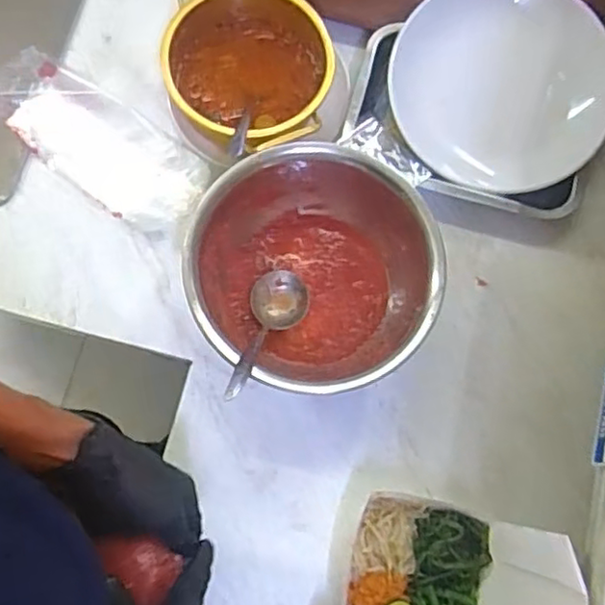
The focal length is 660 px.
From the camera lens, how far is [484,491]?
64.4 centimetres

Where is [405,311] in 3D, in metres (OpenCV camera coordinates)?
(0.103, 0.009, 0.668)

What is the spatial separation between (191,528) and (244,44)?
516 mm

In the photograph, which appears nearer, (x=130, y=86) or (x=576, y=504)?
(x=576, y=504)

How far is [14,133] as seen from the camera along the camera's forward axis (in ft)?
2.30

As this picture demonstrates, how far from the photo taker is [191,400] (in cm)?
66.2

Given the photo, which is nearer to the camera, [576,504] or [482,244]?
[576,504]

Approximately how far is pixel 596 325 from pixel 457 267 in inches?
5.77

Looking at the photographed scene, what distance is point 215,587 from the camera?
62.4cm

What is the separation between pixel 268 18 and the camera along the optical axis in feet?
2.37

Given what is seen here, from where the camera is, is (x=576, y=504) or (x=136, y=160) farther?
(x=136, y=160)

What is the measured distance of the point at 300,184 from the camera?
670 mm

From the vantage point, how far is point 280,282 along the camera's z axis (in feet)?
2.23

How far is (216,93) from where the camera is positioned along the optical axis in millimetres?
709

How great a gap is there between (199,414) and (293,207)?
0.24m

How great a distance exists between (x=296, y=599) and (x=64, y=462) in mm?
280

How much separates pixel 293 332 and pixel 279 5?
1.151 ft

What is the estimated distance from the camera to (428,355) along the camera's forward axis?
68.9 centimetres

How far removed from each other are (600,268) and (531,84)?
0.655ft

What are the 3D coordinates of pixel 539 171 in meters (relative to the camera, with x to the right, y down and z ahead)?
(0.242, -0.134, 0.693)

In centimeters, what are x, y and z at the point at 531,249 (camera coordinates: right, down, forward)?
(24.1, -5.6, 71.2)
